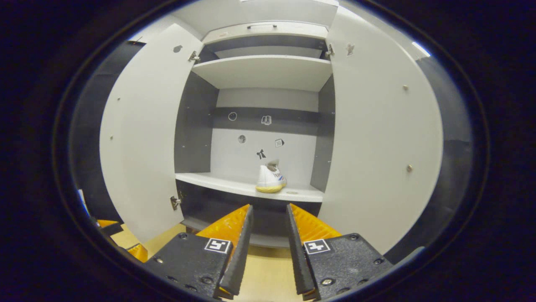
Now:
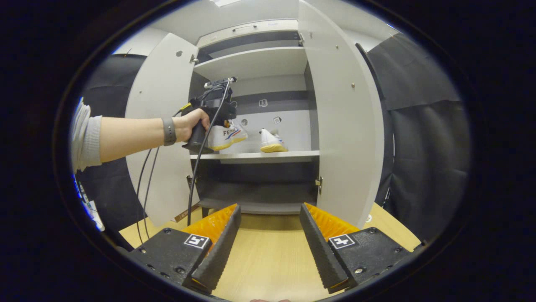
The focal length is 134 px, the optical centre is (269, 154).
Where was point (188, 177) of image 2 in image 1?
[172, 198]
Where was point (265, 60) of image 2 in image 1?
[279, 70]
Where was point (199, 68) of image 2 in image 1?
[200, 68]
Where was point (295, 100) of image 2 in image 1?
[304, 122]
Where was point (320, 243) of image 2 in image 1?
on the gripper
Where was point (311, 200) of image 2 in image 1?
hidden
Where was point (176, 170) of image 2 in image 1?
[159, 192]
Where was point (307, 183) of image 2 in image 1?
hidden
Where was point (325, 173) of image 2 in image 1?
hidden
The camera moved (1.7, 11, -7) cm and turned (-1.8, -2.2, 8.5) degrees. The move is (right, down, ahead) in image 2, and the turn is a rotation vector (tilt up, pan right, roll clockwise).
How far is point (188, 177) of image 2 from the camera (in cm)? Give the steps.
Same point in image 1: (172, 198)
Lens distortion: too large to triangulate
Depth ≈ 43.6 cm
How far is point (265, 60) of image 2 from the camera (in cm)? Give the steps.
Same point in image 1: (279, 70)
Lens distortion: too large to triangulate
Depth ≈ 45.7 cm
